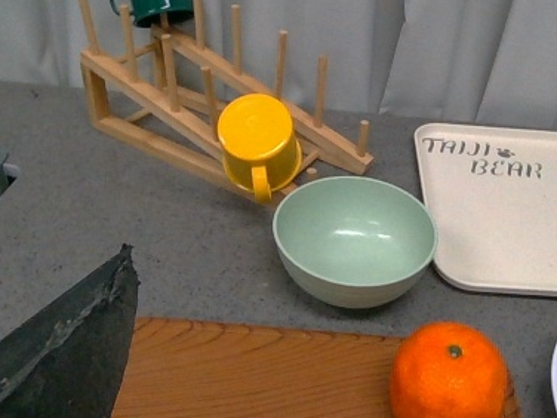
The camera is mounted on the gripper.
In the tool frame, the orange is offset from the fingertips by 6.4 centimeters right, 21.8 centimeters down and 15.7 centimeters forward.
